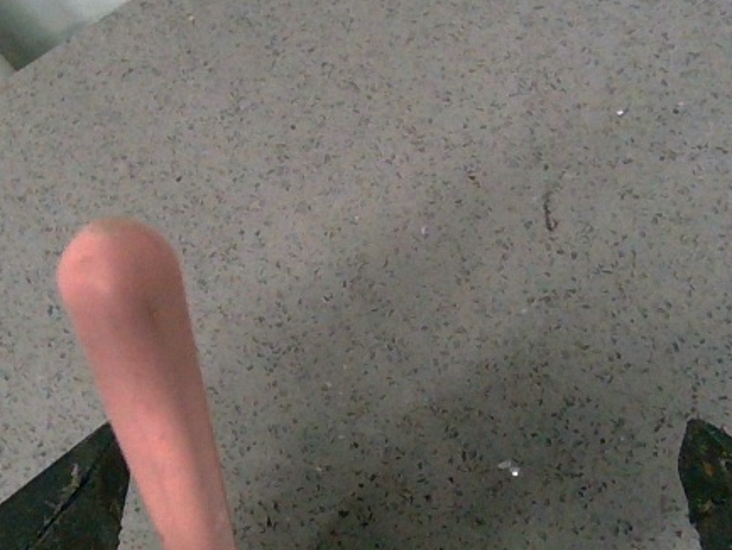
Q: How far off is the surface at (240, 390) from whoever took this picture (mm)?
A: 261 millimetres.
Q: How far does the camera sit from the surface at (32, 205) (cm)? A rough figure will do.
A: 31 centimetres.
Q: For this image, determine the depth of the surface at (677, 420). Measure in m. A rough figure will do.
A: 0.23 metres.
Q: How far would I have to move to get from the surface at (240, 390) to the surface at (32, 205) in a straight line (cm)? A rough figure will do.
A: 14 centimetres.
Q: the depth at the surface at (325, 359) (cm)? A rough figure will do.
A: 26 centimetres.
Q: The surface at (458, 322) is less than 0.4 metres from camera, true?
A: Yes.
